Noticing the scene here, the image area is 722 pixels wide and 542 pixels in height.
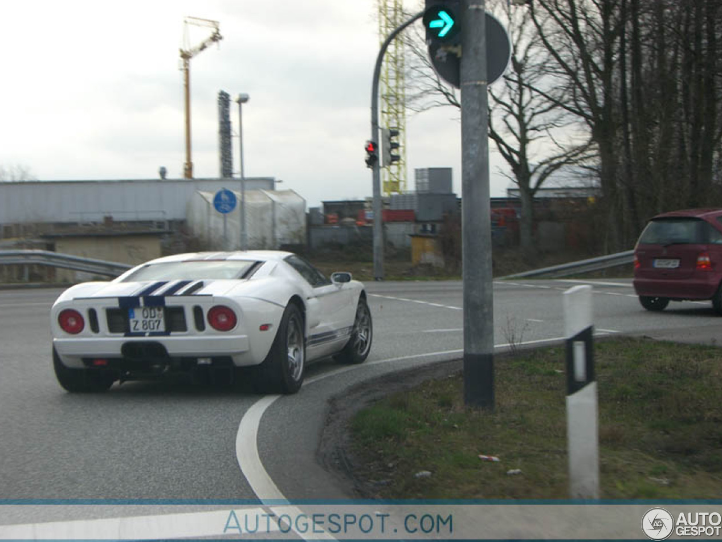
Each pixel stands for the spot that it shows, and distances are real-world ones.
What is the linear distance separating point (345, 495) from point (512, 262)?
35043mm

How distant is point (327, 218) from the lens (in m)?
49.7

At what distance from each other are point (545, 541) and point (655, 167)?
2956 centimetres

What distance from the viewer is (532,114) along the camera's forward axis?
3882 cm

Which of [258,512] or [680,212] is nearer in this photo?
[258,512]

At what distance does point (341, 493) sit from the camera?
181 inches

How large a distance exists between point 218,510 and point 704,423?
3.53m

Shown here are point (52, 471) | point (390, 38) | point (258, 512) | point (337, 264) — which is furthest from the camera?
point (337, 264)

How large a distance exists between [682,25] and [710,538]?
25935 mm

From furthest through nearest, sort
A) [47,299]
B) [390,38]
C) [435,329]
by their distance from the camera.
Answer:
[390,38]
[47,299]
[435,329]

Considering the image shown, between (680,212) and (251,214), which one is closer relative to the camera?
(680,212)

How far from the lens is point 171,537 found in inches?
156

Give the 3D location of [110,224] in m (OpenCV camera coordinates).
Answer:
(-13.23, -2.47, 46.53)

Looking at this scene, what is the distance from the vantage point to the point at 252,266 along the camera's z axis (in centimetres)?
811

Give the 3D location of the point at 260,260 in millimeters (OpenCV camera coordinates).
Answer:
(-954, -102, 8328)

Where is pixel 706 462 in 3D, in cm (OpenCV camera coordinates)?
(202, 112, 515)

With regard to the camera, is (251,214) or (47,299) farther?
(251,214)

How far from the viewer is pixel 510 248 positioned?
41.7m

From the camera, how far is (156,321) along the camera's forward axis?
719 cm

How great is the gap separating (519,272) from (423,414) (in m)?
31.0

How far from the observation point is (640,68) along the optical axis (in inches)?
1263

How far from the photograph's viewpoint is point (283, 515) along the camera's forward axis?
13.9 ft

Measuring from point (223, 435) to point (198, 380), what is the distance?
4.82ft
